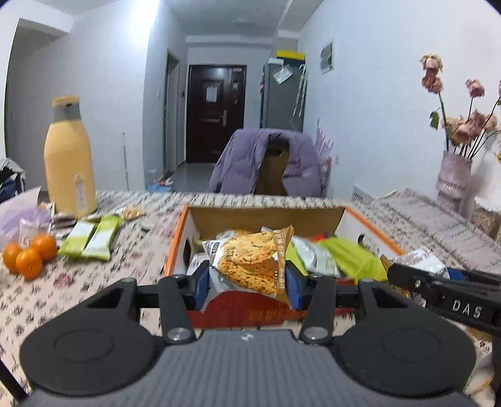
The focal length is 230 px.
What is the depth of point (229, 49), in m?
3.915
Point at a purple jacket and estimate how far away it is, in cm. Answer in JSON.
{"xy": [237, 167], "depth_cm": 121.5}
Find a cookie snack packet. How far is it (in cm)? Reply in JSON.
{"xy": [249, 260], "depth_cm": 14.3}
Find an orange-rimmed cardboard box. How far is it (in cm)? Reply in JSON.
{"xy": [234, 308], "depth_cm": 23.6}
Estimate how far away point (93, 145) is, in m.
2.408
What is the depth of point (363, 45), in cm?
125.6
